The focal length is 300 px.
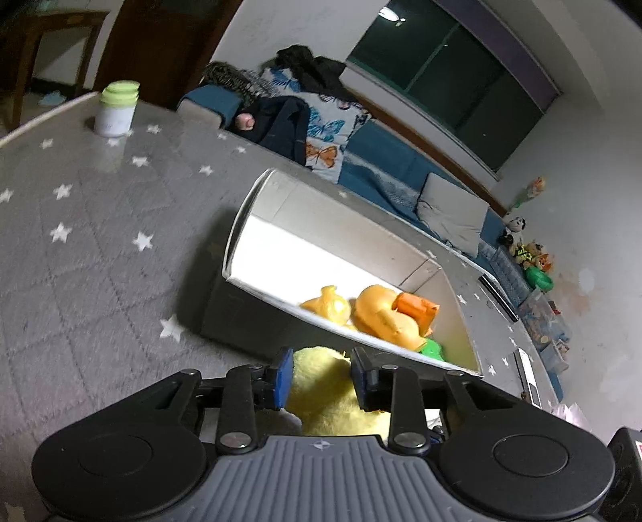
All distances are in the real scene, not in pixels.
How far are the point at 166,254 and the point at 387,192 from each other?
182.7 cm

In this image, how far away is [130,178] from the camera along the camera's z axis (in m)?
0.290

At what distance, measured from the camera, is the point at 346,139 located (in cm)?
154.2

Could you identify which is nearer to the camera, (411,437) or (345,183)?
(411,437)

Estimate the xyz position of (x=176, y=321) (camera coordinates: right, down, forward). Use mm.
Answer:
(-117, 30, 217)

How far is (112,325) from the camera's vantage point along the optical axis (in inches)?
7.13

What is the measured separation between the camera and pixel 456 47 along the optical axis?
6.112 feet

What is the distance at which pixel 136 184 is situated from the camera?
289 mm

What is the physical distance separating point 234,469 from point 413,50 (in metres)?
2.891

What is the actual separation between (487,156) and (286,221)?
3130 millimetres

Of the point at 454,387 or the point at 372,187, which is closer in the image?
the point at 454,387

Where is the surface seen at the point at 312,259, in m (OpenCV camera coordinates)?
(-0.013, -0.029, 0.365)

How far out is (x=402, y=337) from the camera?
0.286 m

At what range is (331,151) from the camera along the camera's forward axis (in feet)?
4.965

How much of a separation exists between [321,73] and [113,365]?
167.9 centimetres

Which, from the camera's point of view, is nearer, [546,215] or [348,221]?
[348,221]

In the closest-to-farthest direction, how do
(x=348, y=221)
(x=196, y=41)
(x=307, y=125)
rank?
(x=348, y=221) → (x=307, y=125) → (x=196, y=41)

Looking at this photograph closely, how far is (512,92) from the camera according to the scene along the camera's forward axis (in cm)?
210.1

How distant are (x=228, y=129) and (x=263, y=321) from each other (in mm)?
1186

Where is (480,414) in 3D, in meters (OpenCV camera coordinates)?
(0.041, 0.034, 0.064)

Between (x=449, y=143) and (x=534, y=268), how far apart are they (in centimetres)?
134.7

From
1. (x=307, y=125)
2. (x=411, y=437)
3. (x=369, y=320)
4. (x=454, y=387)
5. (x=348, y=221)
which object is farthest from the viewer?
(x=307, y=125)

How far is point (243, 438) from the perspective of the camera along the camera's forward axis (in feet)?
0.199
